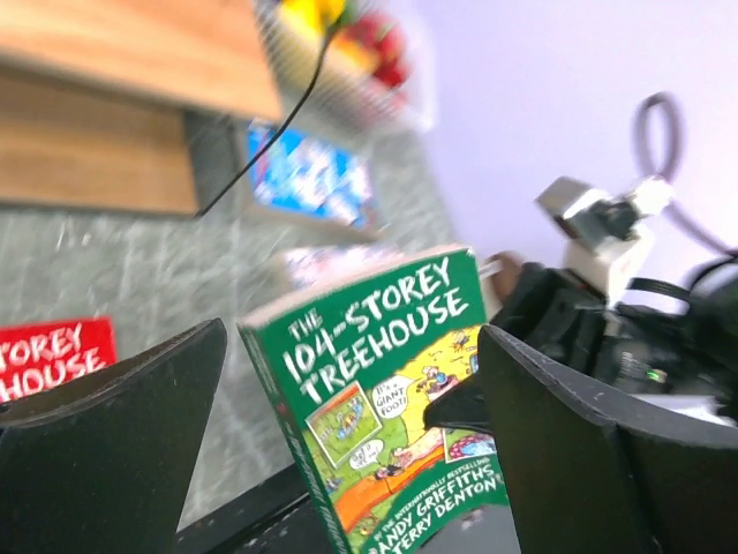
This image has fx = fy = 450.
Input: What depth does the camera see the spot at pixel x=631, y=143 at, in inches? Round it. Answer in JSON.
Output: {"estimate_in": 26}
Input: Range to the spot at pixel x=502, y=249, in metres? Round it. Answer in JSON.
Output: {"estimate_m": 0.82}
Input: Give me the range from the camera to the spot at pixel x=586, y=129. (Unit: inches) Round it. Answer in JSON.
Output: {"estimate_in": 27}
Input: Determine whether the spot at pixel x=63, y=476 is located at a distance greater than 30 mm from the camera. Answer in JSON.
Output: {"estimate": true}
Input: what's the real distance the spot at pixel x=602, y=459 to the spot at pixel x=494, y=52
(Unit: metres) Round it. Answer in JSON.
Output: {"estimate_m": 0.83}
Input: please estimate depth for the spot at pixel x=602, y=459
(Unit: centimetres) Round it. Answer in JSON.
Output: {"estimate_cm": 7}
